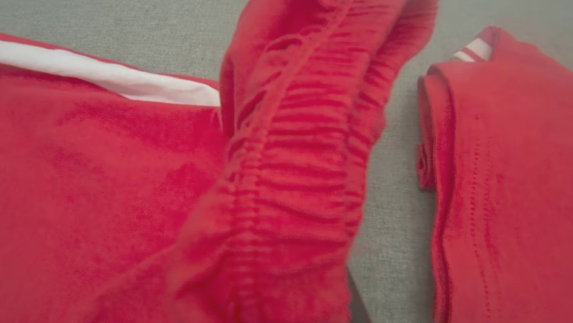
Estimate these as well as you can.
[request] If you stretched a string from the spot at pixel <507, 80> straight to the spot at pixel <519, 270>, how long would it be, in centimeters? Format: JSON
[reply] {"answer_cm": 8.9}
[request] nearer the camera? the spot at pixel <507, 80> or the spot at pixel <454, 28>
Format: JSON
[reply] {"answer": "spot at pixel <507, 80>"}
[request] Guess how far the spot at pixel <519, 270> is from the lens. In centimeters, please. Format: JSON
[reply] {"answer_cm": 11.2}
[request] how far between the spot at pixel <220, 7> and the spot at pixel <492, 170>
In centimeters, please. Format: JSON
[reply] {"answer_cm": 21.6}
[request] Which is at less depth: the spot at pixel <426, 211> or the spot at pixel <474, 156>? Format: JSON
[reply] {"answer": "spot at pixel <474, 156>"}
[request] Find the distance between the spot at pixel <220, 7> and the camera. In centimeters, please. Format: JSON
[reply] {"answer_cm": 23.6}
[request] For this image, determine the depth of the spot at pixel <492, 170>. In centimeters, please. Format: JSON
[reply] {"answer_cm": 12.6}
